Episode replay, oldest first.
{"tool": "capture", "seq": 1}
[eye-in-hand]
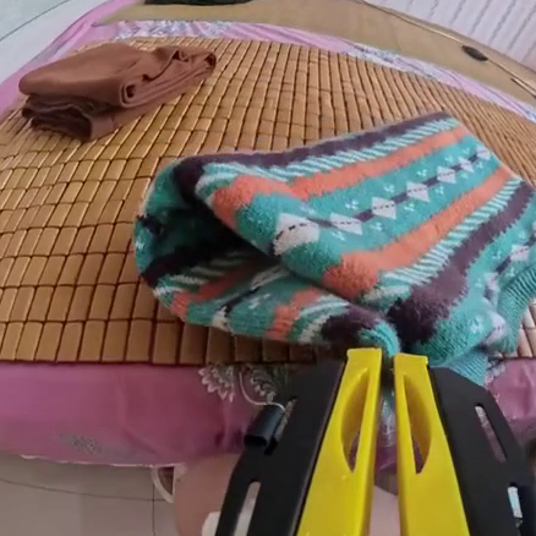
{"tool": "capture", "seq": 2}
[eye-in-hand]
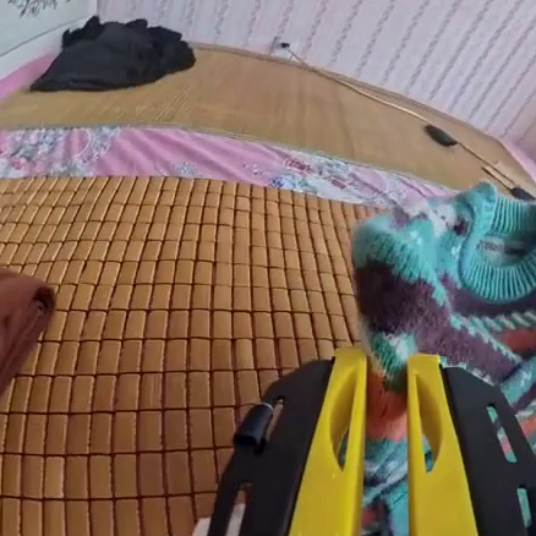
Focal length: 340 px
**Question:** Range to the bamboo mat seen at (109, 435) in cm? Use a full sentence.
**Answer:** The bamboo mat seen at (109, 435) sits 27.5 centimetres from the camera.

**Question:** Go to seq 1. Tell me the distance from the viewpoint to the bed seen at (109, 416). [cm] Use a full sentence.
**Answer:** The image puts the bed seen at (109, 416) at a depth of 27.2 centimetres.

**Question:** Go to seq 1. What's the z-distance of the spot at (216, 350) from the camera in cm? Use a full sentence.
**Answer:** Seen from the camera, the spot at (216, 350) lies at a depth of 28.3 centimetres.

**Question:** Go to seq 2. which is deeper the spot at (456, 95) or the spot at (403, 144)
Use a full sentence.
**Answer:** Checking the spot at (456, 95) against the spot at (403, 144), the farther from the camera turns out to be the spot at (456, 95).

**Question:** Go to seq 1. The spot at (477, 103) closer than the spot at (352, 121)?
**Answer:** nope

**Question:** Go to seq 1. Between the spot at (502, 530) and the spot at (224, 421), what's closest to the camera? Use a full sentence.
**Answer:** Of the spot at (502, 530) and the spot at (224, 421), the camera is closer to the spot at (502, 530).

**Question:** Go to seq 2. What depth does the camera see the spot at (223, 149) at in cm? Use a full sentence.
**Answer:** The spot at (223, 149) has a depth from the camera of 64.7 centimetres.

